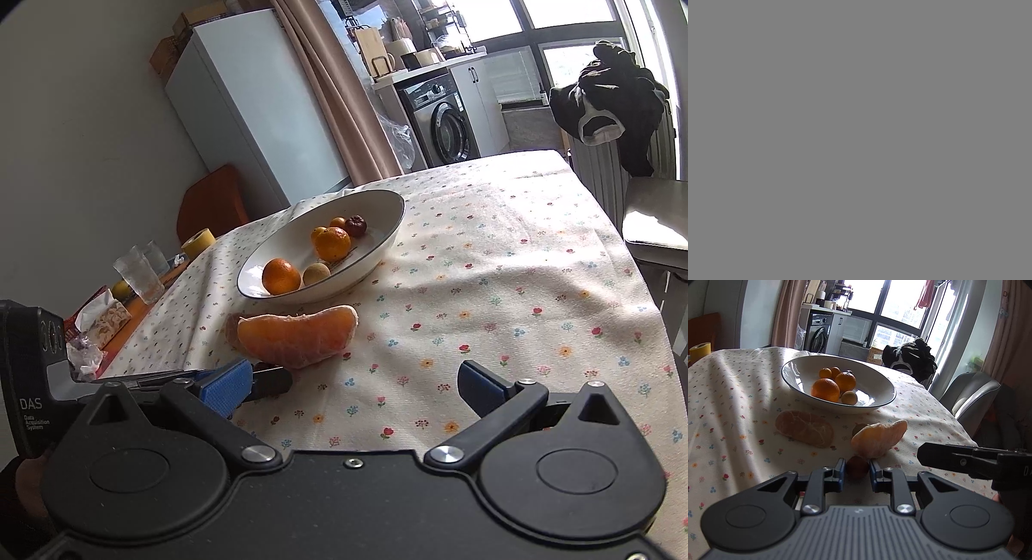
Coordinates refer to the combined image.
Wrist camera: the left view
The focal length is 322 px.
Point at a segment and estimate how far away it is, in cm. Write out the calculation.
Pixel: (301, 336)
Edge pixels: (296, 316), (302, 367)
Size in the image = sqrt((302 - 296)^2 + (367 - 316)^2) = 51 px
Actual size ≈ 4.0 cm
Distance from the camera = focal length * actual size / size in the image = 322 * 4.0 / 51 = 25.3 cm
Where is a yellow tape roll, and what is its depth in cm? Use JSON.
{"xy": [198, 241], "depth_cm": 66.6}
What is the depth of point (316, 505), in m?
0.044
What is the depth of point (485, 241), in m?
0.273
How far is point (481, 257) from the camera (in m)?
0.258
